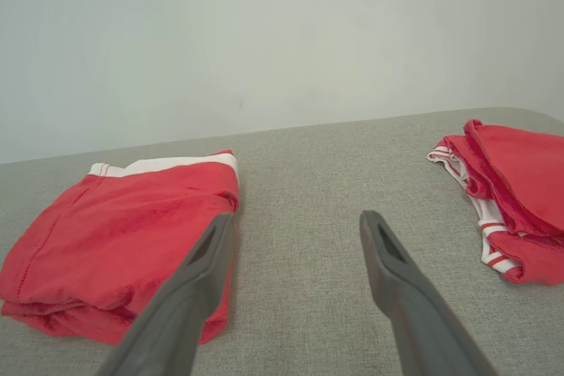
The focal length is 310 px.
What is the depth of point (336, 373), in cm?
17.8
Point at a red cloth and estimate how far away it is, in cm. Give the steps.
Location: (104, 245)
Endpoints: (34, 327), (186, 158)
Size in pixels = sqrt((186 - 34)^2 + (327 - 158)^2) = 227 px
Physical size ≈ 16.9 cm
Distance from the camera = focal length * physical size / size in pixels = 310 * 16.9 / 227 = 23.1 cm
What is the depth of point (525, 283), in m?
0.21
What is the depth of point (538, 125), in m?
0.42
